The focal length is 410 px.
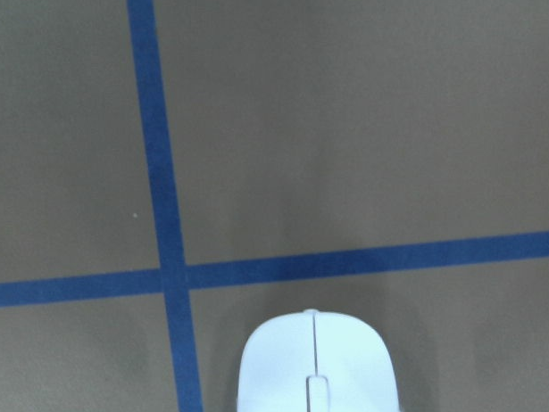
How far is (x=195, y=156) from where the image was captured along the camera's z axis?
0.509ft

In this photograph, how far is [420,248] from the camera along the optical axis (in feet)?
0.518

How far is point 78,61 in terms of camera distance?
15.6cm

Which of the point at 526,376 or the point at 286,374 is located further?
the point at 526,376

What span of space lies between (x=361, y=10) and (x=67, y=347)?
17.2cm

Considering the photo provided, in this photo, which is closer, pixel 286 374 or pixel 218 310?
pixel 286 374

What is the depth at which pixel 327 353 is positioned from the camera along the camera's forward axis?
0.138 meters

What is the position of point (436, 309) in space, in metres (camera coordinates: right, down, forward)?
(0.062, 0.040, 0.159)

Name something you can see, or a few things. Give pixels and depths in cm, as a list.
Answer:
- tape crossing (170, 276): 16.3 cm

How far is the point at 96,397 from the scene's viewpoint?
0.169m

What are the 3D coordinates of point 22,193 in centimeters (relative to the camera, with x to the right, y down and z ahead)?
(-9.8, -0.5, 16.1)

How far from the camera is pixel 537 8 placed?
5.76 inches

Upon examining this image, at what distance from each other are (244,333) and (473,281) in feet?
0.299

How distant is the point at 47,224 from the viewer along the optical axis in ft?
0.534

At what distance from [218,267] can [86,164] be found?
0.064 meters

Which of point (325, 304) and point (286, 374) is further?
point (325, 304)

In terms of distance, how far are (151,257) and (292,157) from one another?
67 mm

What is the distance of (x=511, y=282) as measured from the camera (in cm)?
15.8
